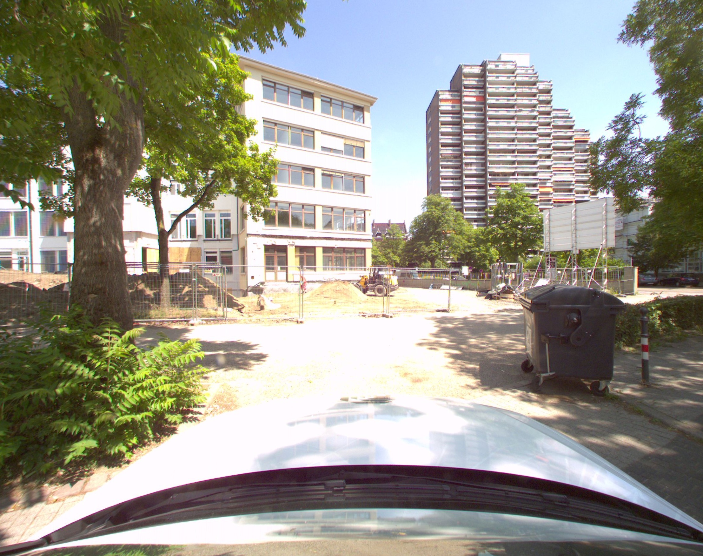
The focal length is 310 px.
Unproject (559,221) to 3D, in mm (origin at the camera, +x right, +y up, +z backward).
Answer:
(16866, 4482, -24396)

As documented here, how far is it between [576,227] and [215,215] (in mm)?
34013

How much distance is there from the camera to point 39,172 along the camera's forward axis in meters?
2.23

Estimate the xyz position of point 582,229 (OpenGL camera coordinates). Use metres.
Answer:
(17.61, 3.67, -22.86)

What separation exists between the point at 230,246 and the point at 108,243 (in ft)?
107

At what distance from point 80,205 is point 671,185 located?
1086cm

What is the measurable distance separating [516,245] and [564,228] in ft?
27.8

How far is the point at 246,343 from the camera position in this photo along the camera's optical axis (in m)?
7.65

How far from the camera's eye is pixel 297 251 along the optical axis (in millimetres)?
30979

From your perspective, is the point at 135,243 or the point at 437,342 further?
the point at 135,243

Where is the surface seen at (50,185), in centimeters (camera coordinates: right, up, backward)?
(-217, 66, -230)

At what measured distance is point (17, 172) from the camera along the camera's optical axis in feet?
7.21

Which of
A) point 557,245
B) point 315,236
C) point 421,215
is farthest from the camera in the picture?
point 421,215

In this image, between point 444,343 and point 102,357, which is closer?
point 102,357

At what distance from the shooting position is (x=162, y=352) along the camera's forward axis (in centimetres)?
300

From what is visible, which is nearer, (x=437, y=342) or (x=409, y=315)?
(x=437, y=342)

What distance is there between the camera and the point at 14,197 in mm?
2318

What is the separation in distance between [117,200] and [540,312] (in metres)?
5.38

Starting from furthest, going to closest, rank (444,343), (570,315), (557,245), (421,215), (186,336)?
(421,215), (557,245), (186,336), (444,343), (570,315)

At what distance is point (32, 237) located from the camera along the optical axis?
34.3 meters

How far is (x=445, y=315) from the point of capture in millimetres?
12600

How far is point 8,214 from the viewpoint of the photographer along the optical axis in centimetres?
3467

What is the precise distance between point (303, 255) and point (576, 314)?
28416mm
